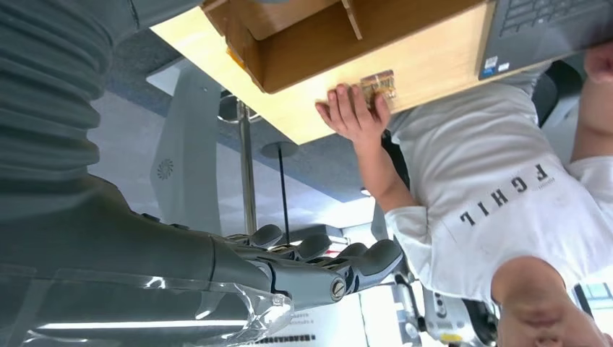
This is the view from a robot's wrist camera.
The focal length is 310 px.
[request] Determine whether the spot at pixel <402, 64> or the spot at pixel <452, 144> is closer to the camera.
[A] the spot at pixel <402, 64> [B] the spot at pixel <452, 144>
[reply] [A] the spot at pixel <402, 64>
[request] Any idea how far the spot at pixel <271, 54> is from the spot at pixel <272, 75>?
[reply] 24 millimeters.
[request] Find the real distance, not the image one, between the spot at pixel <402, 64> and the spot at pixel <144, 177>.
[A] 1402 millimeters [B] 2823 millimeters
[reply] [B] 2823 millimeters
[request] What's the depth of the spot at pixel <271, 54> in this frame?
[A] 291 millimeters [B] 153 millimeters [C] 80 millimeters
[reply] [A] 291 millimeters
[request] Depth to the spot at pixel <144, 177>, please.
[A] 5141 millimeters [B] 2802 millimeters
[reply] [B] 2802 millimeters
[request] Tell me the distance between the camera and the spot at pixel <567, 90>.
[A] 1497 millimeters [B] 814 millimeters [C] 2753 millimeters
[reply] [B] 814 millimeters
